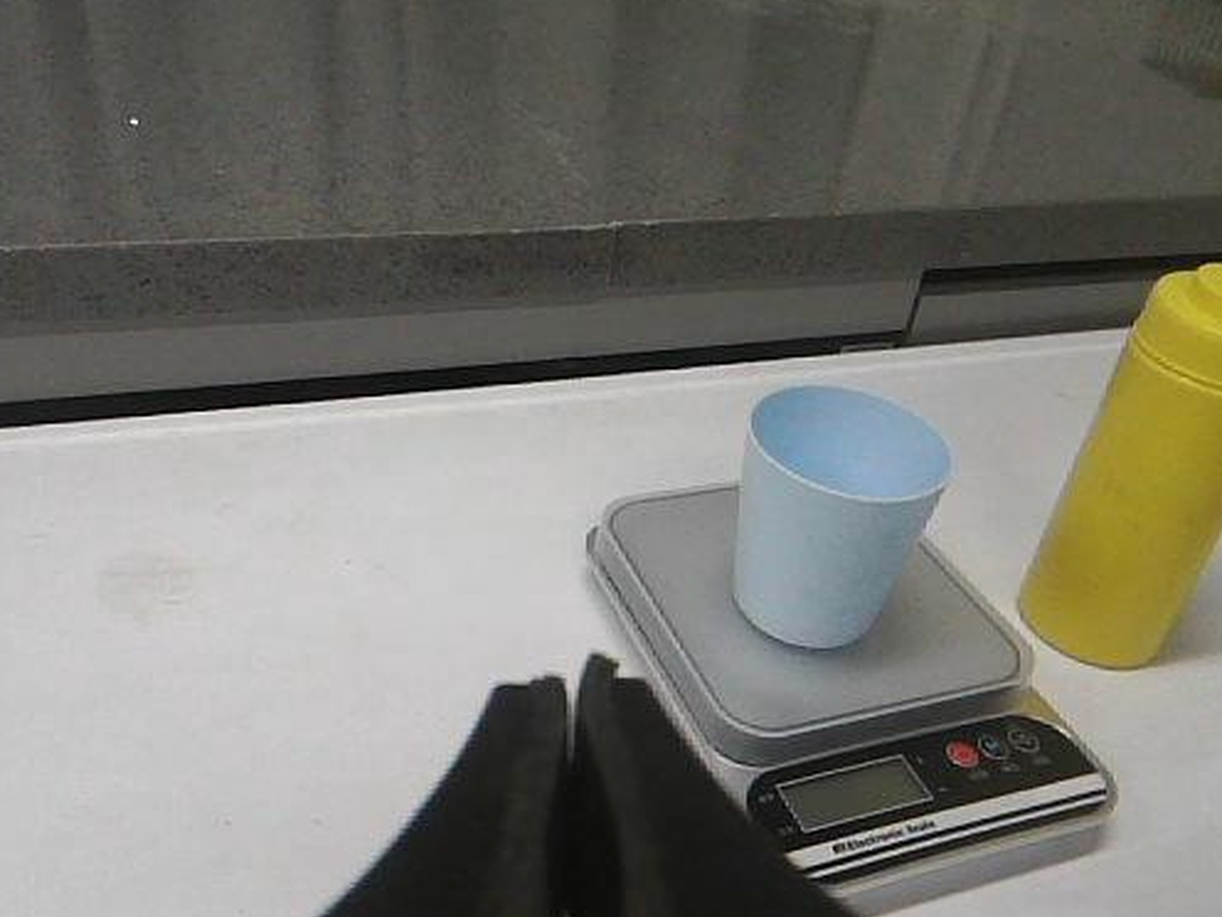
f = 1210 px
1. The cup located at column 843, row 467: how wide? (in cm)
6.5
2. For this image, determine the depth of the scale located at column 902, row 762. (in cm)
45.0
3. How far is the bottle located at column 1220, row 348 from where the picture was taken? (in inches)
17.5
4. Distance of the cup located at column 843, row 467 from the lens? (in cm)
47.6
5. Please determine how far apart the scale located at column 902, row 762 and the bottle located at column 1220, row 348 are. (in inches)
7.5
